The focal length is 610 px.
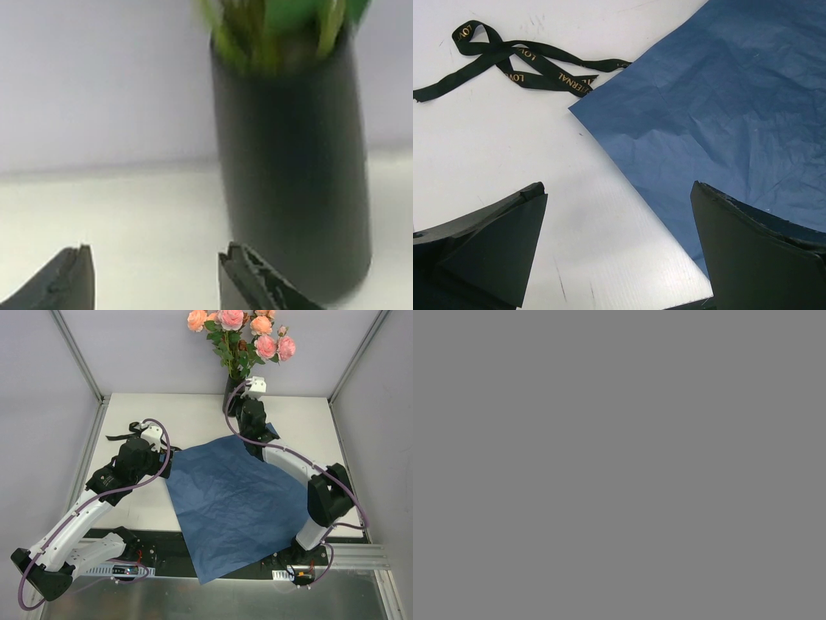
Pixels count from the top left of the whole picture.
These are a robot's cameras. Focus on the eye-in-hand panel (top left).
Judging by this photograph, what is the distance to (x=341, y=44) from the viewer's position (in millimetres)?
301

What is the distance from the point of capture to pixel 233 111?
321mm

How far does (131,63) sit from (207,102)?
7.0 cm

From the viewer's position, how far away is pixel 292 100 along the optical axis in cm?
30.4

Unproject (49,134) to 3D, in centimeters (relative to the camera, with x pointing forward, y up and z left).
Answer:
(53.8, 1.8, 14.1)

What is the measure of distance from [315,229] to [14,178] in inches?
13.21

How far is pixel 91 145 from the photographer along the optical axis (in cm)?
54.5

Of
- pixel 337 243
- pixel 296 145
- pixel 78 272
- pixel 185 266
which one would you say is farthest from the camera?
pixel 185 266

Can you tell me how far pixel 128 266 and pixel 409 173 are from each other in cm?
23.9

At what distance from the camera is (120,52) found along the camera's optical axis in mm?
465

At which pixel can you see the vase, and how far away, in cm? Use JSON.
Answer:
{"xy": [292, 171], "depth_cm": 33.4}

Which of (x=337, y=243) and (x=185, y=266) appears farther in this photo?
(x=185, y=266)

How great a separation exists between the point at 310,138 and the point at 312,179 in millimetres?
30

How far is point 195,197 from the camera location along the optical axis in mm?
527

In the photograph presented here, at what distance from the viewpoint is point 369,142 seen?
52.1 centimetres

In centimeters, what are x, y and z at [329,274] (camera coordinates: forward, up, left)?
(39.8, -7.8, -7.9)

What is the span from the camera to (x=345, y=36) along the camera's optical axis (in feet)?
0.99

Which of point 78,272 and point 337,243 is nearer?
point 78,272
